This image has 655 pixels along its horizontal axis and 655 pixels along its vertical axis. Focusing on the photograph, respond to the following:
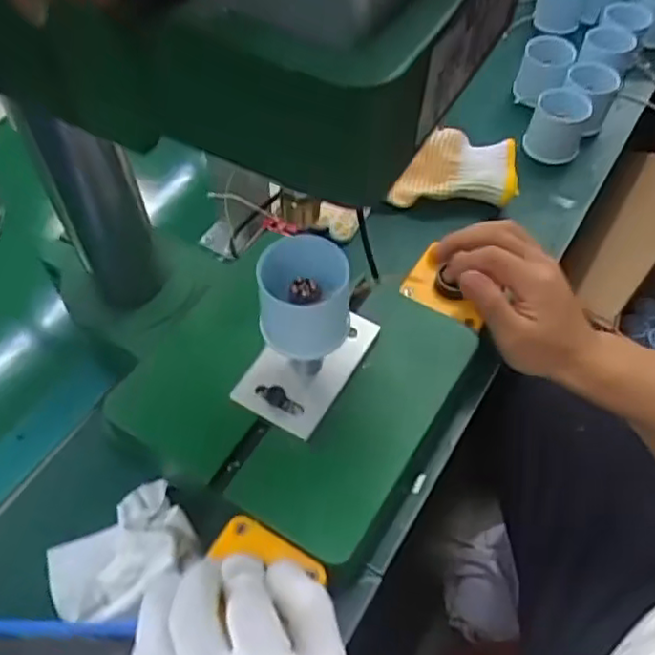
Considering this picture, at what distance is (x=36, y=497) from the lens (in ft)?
1.524

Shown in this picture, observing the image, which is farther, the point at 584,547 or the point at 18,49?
the point at 584,547

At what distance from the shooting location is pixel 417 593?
118.6 centimetres

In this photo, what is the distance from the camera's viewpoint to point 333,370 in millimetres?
440

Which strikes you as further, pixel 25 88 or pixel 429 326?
pixel 429 326

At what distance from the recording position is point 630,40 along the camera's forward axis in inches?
29.15

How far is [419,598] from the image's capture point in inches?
46.59

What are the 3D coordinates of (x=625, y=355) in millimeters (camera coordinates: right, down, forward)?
(221, 21, 478)

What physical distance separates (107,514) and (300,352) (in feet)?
0.658

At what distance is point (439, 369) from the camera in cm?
45.0

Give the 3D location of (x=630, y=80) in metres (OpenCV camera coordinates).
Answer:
(0.354, -0.288, 0.754)

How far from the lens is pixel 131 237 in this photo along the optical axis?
0.435 meters

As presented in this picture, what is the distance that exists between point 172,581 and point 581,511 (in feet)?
1.567

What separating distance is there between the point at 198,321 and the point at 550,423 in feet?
1.319

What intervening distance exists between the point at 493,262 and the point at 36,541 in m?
0.376

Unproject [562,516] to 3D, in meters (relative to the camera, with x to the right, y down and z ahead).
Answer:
(0.248, 0.199, 0.679)

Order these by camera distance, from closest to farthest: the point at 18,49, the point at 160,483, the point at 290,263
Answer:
the point at 18,49 → the point at 290,263 → the point at 160,483

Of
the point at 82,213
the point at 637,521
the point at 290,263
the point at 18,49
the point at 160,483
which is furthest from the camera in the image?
the point at 637,521

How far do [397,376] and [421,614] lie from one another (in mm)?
894

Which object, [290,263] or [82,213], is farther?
[82,213]

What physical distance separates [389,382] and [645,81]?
56.3cm

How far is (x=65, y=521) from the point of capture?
0.455 metres

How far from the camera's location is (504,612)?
1048 mm
